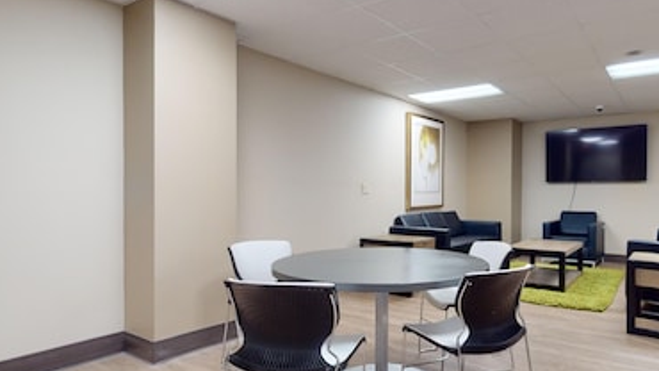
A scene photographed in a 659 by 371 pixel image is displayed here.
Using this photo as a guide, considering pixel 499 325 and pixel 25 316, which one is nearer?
pixel 499 325

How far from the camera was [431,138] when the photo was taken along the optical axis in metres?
6.84

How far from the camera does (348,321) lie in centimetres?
386

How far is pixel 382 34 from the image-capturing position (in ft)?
12.2

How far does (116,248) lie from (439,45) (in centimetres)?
320

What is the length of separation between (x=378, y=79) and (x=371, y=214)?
1.81 metres

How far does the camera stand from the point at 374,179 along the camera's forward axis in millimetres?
5788

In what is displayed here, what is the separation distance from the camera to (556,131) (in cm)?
703

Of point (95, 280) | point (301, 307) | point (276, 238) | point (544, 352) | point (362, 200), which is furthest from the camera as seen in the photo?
point (362, 200)

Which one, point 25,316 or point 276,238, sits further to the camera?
point 276,238

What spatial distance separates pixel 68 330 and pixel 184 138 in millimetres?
1528

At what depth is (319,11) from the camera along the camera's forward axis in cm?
332

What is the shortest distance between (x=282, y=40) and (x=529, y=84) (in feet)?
10.4

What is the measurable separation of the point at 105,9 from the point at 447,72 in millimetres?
3237

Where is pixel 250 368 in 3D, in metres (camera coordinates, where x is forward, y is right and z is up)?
(1.74, -0.29, -0.74)

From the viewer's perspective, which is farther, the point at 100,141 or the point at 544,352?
the point at 100,141

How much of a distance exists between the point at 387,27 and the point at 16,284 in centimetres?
318

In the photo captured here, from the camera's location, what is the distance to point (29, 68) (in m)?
3.11

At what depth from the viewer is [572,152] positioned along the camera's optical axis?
22.3ft

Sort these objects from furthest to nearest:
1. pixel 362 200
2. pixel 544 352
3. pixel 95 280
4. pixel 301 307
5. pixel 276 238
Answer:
pixel 362 200
pixel 276 238
pixel 95 280
pixel 544 352
pixel 301 307

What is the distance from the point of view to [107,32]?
3447 mm

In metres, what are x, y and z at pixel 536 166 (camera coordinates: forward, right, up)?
(7.39, 4.05, 0.36)

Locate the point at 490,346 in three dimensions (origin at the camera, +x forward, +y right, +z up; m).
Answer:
(1.81, 0.76, -0.76)
